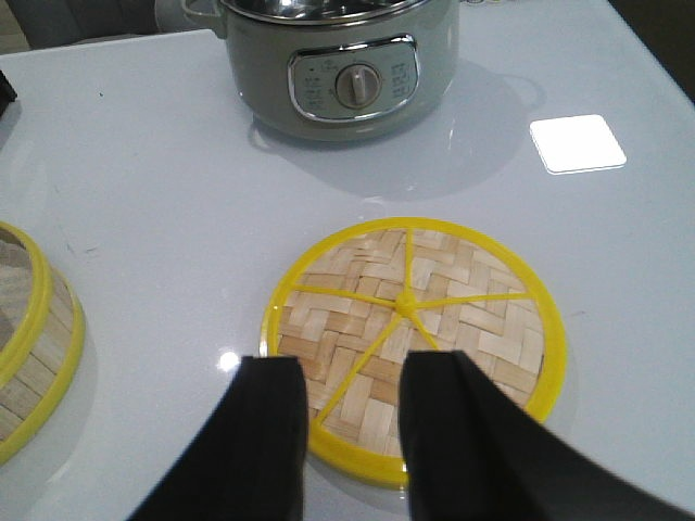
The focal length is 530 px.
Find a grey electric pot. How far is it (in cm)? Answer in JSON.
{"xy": [327, 70], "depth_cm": 47.0}
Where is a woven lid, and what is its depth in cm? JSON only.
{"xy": [387, 288], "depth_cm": 40.0}
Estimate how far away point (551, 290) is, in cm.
42.8
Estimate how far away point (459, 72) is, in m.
0.631
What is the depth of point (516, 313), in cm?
38.8
